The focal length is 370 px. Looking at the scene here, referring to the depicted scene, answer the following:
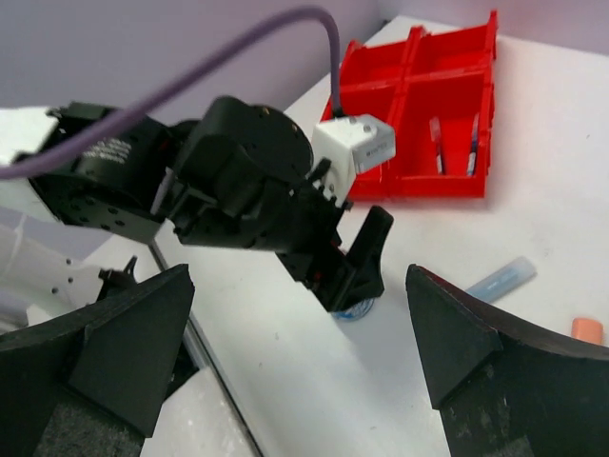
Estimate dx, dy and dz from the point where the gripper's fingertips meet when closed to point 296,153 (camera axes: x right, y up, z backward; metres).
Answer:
(-0.004, 0.063, -0.081)

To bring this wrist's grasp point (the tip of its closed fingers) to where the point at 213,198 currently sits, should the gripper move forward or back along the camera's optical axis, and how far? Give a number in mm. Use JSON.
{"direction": "forward", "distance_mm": 92}

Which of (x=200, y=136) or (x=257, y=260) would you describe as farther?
(x=257, y=260)

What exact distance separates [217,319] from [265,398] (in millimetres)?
143

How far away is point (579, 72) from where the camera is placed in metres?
0.532

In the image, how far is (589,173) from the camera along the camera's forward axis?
44.3 cm

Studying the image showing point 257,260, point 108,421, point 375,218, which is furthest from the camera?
point 257,260

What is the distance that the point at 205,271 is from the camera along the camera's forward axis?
0.606 metres

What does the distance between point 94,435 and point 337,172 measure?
0.245 meters

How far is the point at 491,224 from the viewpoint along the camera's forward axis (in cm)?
45.6

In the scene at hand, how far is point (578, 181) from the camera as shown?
0.443 metres

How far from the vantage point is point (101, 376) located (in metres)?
0.086

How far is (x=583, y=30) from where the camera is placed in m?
0.532

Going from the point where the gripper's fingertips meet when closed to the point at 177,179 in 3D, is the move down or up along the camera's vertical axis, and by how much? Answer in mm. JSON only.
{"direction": "up", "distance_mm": 48}

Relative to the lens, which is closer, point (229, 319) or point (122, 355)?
point (122, 355)

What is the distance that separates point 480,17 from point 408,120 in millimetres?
285

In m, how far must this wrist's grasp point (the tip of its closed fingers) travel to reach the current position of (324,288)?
0.184

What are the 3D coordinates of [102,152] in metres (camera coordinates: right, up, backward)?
(-0.128, 0.044, -0.225)

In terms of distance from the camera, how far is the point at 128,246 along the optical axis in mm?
709

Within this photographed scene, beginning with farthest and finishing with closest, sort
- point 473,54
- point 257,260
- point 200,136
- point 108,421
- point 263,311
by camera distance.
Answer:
1. point 473,54
2. point 257,260
3. point 263,311
4. point 200,136
5. point 108,421

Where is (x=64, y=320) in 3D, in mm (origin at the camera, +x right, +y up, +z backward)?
(-60, -23, -90)

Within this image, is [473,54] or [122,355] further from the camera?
[473,54]

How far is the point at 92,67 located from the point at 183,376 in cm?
49.7

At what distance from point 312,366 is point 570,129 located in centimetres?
45.2

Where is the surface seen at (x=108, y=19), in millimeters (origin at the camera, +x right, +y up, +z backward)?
(-316, 319, -570)

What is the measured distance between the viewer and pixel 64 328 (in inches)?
3.23

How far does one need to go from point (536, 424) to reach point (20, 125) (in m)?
0.297
